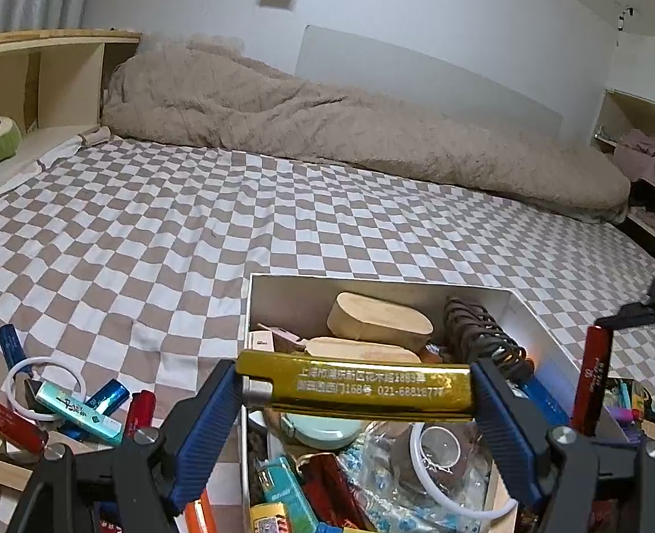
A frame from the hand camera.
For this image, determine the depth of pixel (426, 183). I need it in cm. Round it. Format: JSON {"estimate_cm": 99}
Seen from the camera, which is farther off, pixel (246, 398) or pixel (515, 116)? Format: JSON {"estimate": "pixel (515, 116)"}
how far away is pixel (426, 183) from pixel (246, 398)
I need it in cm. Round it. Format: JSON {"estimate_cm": 99}
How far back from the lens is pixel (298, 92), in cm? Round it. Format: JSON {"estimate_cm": 96}
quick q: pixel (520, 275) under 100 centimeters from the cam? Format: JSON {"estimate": true}
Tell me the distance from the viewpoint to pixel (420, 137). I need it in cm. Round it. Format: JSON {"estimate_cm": 97}
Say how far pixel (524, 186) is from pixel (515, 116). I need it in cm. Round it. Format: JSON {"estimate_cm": 46}
